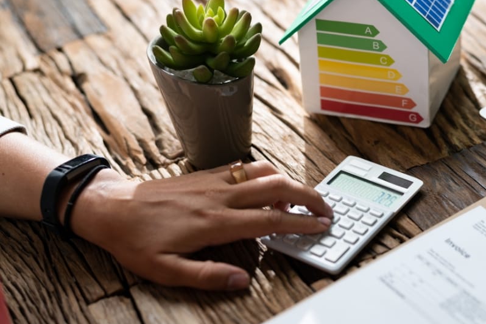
Which of these two is further from the camera: the brown glazed planter, the surface at (x=123, y=73)?
Answer: The surface at (x=123, y=73) is further.
The wristwatch is how far from the camera, in mm?
Answer: Looks like 714 millimetres.
At what distance from the camera does the calculator appear, in mm?
Answer: Roughly 719 millimetres.
Length of the straight line joining the calculator seen at (x=352, y=212) and the brown glazed planter seen at (x=208, y=115), in mm?
Answer: Best guess: 129 millimetres.
What depth would a depth sensor at the camera report for the surface at (x=103, y=287), in mm?
Answer: It's about 689 millimetres away.
Tell me how far into the scene the surface at (x=371, y=4) sits, measured from the camera. Report lengths in mm.
Answer: The surface at (x=371, y=4) sits about 757 millimetres away.
